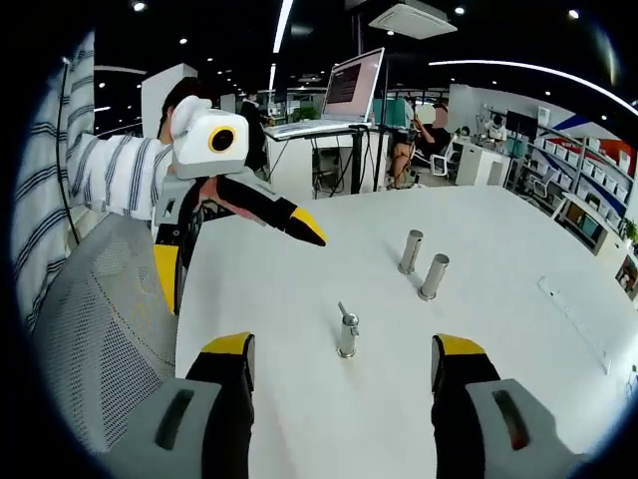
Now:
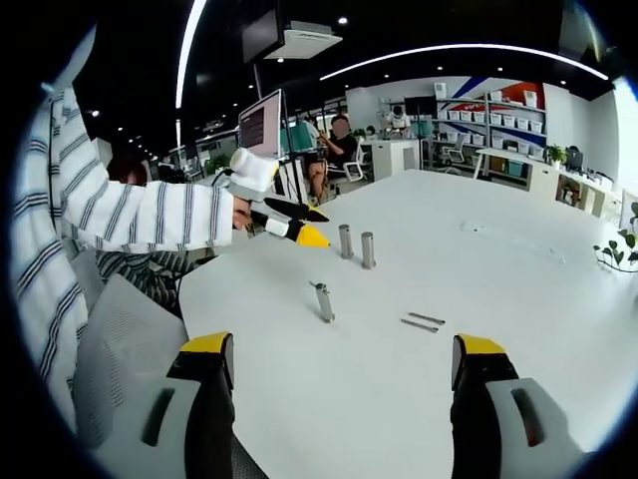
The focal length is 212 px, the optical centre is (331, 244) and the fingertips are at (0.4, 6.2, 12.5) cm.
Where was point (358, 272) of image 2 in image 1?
[411, 299]
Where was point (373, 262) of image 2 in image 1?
[433, 294]
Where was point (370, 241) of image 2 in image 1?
[442, 269]
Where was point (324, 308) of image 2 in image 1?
[344, 342]
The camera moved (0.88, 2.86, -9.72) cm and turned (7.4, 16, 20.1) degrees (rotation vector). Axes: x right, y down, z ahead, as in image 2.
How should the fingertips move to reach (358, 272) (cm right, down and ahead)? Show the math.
In image 1: (411, 299)
Lens distortion: small
Corrected for the turn = (411, 299) rotated by (-7.4, -16, -20.1) degrees = (369, 304)
Shift in y = 304 - 272 = 32 px
Pixels from centre = 304 - 244 = 60 px
Depth = (focal length · move down - pixels from centre · move ahead) / shift = (212 · 2.86 - 60 · (-9.72)) / 32 = (606.32 - (-583.2)) / 32 = 1189.52 / 32 = 37.2 cm
Right of the camera ≈ 4.7 cm
Down from the camera ≈ 5.1 cm
From the fingertips = (right, down, depth) - fingertips = (4.7, 5.1, 37.2) - (0.4, 6.2, 12.5) = (4.3, -1.1, 24.7) cm
Between the fingers? no
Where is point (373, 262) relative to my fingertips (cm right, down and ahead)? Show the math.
In image 1: (433, 294)
Lens distortion: small
Corrected for the turn = (433, 294) rotated by (-7.4, -16, -20.1) degrees = (384, 291)
Shift in y = 291 - 262 = 29 px
Pixels from centre = 291 - 244 = 47 px
Depth = (focal length · move down - pixels from centre · move ahead) / shift = (212 · 2.86 - 47 · (-9.72)) / 29 = (606.32 - (-456.84)) / 29 = 1063.16 / 29 = 36.7 cm
Right of the camera = (x - centre x) · depth / focal length = (373 - 331) · 36.7 / 212 = 7.3 cm
Down from the camera = (y - centre y) · depth / focal length = (262 - 244) · 36.7 / 212 = 3.1 cm
From the fingertips = (right, down, depth) - fingertips = (7.3, 3.1, 36.7) - (0.4, 6.2, 12.5) = (6.9, -3.1, 24.2) cm
Between the fingers? no
